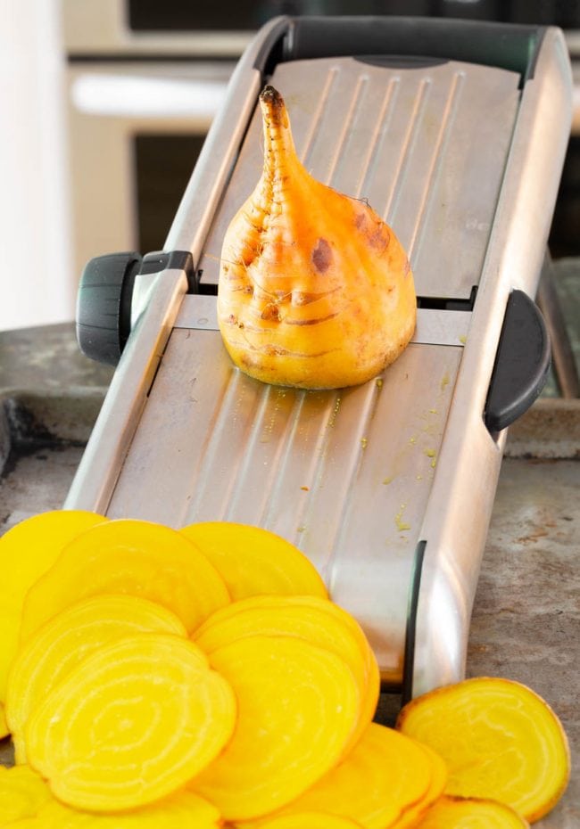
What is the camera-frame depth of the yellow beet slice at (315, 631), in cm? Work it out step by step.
Opposite edges: (202, 623), (375, 712)
Physical size parallel to the image plane: about 5.5 cm
Apparent size = sqrt((375 - 202)^2 + (712 - 623)^2) = 195 px
Focal length: about 2300 px
Depth = focal length * physical size / apparent size = 2300 * 5.5 / 195 = 64.9 cm
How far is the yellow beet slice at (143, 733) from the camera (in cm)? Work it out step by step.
Opposite edges: (50, 790), (208, 660)
Physical size parallel to the image plane: about 5.6 cm
Apparent size = sqrt((208 - 50)^2 + (790 - 660)^2) = 205 px
Depth = focal length * physical size / apparent size = 2300 * 5.6 / 205 = 62.8 cm
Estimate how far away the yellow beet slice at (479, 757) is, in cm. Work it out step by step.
Opposite edges: (399, 730), (564, 730)
Physical size parallel to the image plane: about 4.7 cm
Apparent size = 564 - 399 = 165 px
Depth = focal length * physical size / apparent size = 2300 * 4.7 / 165 = 65.5 cm
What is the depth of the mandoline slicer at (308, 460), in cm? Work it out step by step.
Opposite edges: (401, 16), (405, 700)
Physical size parallel to the image plane: about 22.3 cm
Apparent size = sqrt((405 - 401)^2 + (700 - 16)^2) = 684 px
Depth = focal length * physical size / apparent size = 2300 * 22.3 / 684 = 75.0 cm
